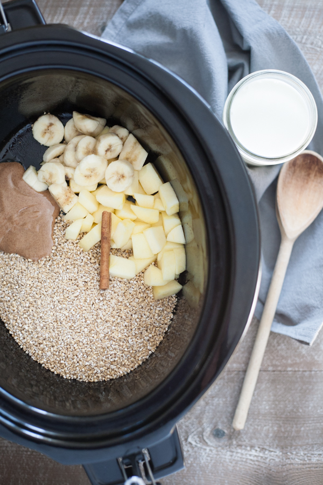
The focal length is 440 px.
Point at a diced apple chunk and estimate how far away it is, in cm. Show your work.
Position in the image: (169, 199)
Endpoints: (164, 184), (174, 213)
Size in pixels = √((174 - 164)² + (213 - 184)²) = 31 px
Actual size ≈ 2.9 cm
Distance = focal length · actual size / size in pixels = 440 · 2.9 / 31 = 41.2 cm
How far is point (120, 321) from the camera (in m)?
0.432
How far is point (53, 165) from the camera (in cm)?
42.4
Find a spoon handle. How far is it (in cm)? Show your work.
Position in the image: (262, 333)
Endpoints: (237, 428), (288, 239)
Size in pixels = √((288 - 237)² + (428 - 239)²) = 196 px
Actual size ≈ 19.8 cm
Distance = focal length · actual size / size in pixels = 440 · 19.8 / 196 = 44.4 cm
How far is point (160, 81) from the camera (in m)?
0.321
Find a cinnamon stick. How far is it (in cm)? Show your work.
Position in the image: (105, 250)
Endpoints: (103, 289), (106, 210)
Size in pixels = √((106 - 103)² + (289 - 210)²) = 79 px
Actual size ≈ 7.5 cm
Distance = focal length · actual size / size in pixels = 440 · 7.5 / 79 = 41.8 cm
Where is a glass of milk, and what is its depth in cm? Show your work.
Position in the image: (270, 117)
Endpoints: (267, 164), (273, 70)
Size in pixels = √((273 - 267)² + (164 - 70)²) = 94 px
Actual size ≈ 8.9 cm
Distance = focal length · actual size / size in pixels = 440 · 8.9 / 94 = 41.7 cm
